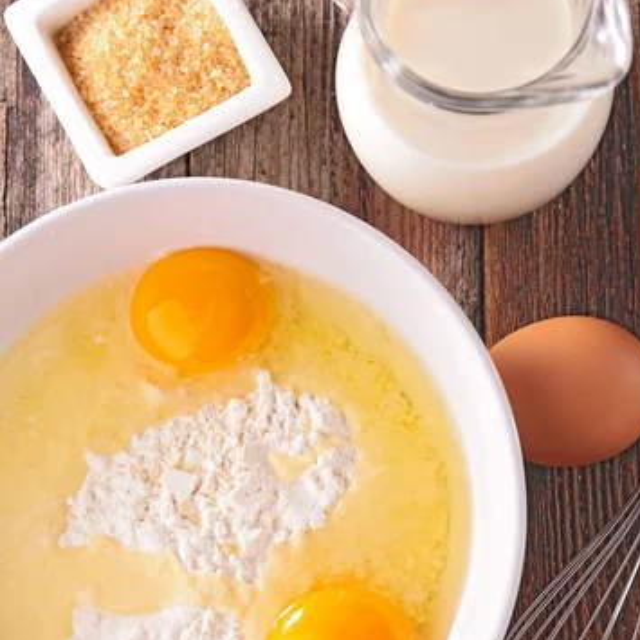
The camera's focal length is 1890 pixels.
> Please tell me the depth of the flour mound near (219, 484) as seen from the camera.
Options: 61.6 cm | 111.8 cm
61.6 cm
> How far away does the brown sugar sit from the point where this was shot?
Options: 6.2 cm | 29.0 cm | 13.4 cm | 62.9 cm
62.9 cm
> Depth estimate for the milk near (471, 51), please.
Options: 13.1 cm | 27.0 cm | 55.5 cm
55.5 cm
